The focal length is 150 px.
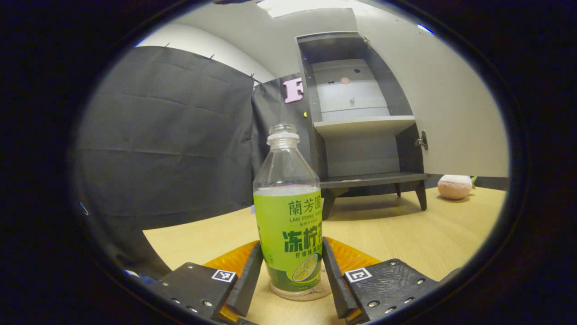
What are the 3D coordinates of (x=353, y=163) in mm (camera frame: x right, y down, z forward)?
(329, 5, 686)

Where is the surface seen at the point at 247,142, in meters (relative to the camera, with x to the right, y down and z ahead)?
(-0.360, -0.205, 1.249)

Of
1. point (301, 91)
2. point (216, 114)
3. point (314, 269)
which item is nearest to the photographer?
point (314, 269)

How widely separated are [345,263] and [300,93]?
4.739 feet

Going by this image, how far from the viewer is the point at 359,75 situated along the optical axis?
680mm

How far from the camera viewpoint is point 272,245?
0.100 metres

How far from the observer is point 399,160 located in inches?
22.83

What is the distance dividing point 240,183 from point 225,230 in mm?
745

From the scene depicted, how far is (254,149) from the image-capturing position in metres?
1.271

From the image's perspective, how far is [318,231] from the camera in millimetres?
108

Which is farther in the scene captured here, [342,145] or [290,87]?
[290,87]

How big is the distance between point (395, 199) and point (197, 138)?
4.240ft

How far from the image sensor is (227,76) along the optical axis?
44.93 inches

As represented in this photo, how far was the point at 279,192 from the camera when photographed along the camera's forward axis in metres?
0.104

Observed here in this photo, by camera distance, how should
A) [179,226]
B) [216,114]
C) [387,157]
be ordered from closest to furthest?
[179,226]
[387,157]
[216,114]

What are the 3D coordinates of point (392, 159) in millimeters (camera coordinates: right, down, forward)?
(524, -20, 607)

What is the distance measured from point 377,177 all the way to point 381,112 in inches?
18.95

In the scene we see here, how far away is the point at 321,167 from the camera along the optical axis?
53.0cm

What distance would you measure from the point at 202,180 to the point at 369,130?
1024mm

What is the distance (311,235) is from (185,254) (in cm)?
31.5

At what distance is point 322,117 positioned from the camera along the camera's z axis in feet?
2.501

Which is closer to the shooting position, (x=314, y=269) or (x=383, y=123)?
(x=314, y=269)

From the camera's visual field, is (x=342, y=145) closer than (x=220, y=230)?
No
